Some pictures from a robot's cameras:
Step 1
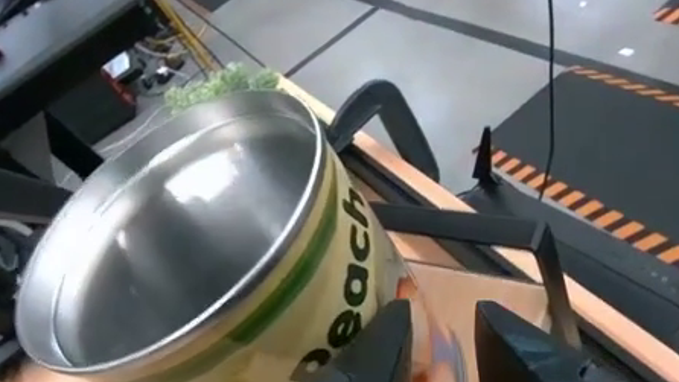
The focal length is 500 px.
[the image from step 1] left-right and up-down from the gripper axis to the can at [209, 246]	Left 4.9 centimeters / up 1.9 centimeters.
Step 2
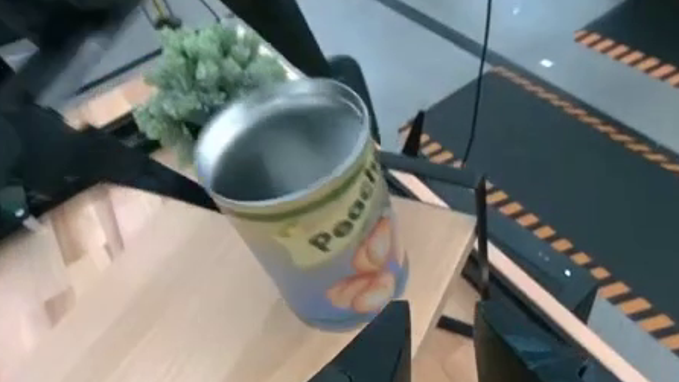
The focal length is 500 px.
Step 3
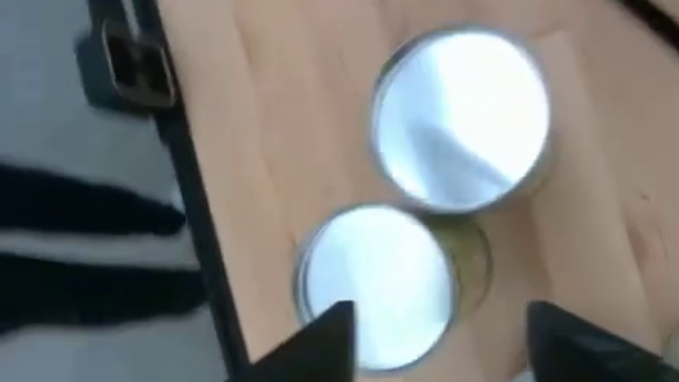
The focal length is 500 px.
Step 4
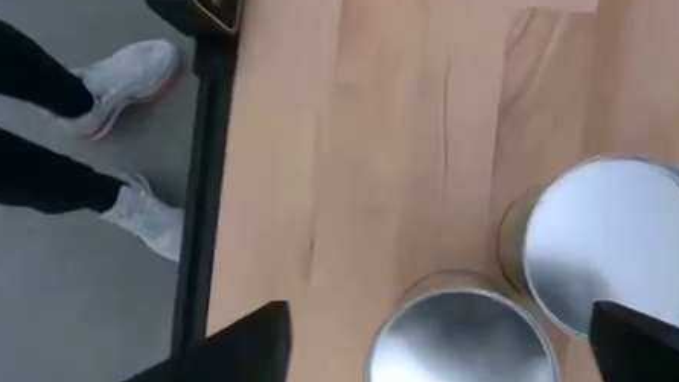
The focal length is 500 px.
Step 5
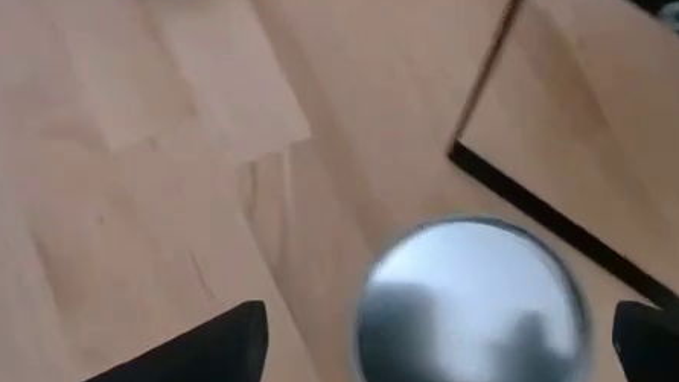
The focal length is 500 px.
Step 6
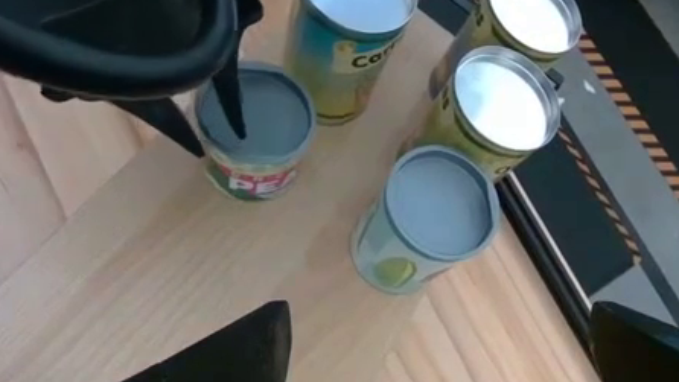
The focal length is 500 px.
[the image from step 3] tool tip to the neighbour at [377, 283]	7.9 centimeters.
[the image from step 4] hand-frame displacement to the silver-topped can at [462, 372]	Right 1.0 centimeters / down 4.7 centimeters / forward 4.4 centimeters.
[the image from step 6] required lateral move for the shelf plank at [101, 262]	Left.
